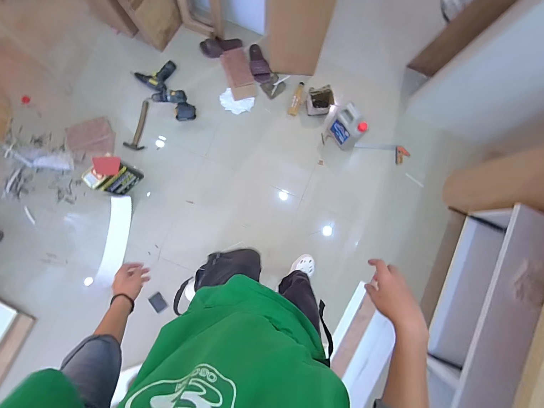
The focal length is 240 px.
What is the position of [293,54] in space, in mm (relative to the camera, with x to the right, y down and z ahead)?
(124, -861, 1394)

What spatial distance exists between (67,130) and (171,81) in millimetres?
619

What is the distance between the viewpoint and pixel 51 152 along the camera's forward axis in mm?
1334

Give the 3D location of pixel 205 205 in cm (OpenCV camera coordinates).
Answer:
(-38.5, 0.7, 139.6)

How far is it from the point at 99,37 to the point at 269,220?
1463 millimetres

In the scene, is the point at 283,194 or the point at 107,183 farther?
the point at 283,194

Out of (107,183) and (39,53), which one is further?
(39,53)

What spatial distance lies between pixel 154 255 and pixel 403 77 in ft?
6.11

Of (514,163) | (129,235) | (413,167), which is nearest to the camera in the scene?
(514,163)

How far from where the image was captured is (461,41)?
1243 mm

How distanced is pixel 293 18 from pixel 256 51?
272mm

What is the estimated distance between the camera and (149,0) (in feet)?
4.08

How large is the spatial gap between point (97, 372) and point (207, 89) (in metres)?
1.39

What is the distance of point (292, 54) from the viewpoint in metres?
1.40

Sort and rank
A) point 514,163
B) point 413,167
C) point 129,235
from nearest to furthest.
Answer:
point 514,163, point 129,235, point 413,167

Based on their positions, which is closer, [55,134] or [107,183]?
[107,183]

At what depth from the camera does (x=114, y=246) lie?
1.37m

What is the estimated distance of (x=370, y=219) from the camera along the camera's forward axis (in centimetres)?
184.1

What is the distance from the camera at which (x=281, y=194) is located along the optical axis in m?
1.45

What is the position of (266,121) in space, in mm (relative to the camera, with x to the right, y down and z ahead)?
(-35, -495, 1445)

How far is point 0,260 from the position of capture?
1370 mm

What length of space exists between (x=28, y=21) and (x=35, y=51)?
150 millimetres

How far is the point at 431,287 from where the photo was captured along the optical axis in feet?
4.33
